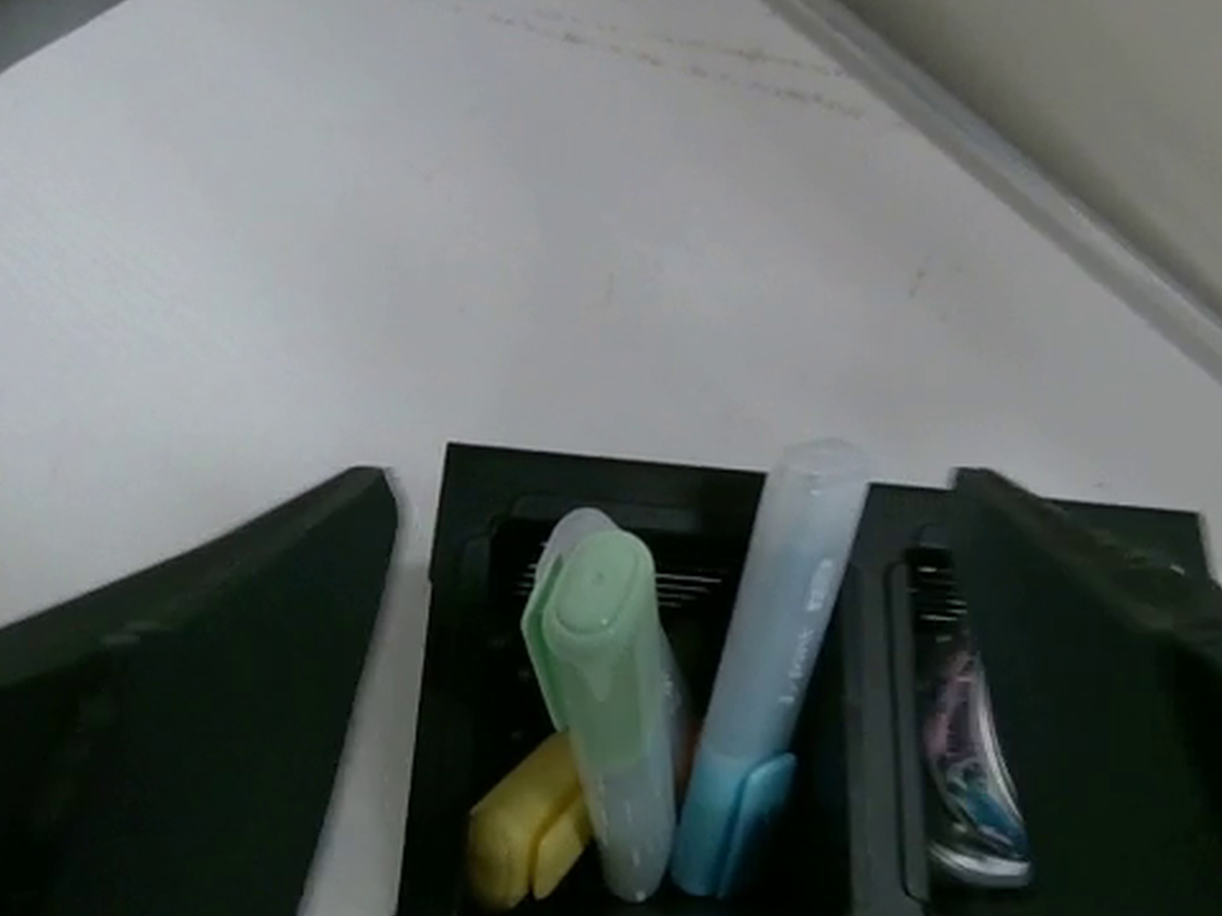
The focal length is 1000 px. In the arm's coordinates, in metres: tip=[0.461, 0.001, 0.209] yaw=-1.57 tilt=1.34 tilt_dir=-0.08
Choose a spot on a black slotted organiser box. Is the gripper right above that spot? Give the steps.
Black slotted organiser box: at (845, 899)
Where the gripper would land: (642, 519)
Gap right in the picture ≈ 0.056 m
Gap up in the picture ≈ -0.059 m
Picture right, in the arm's axes = (cos(yaw), sin(yaw)) = (cos(-1.57), sin(-1.57)) = (0.001, -1.000)
Picture up, in the arm's axes = (-sin(yaw), cos(yaw)) = (1.000, 0.001)
Move = gap right * picture right + gap up * picture up = 0.056 * (0.001, -1.000) + (-0.059) * (1.000, 0.001) = (-0.059, -0.056) m
New position = tip + move = (0.461, 0.001) + (-0.059, -0.056) = (0.402, -0.055) m
Length of the move = sqrt((-0.059)^2 + (-0.056)^2) = 0.081 m
Lined up (within 0.02 m)? 0.081 >= 0.02, so no
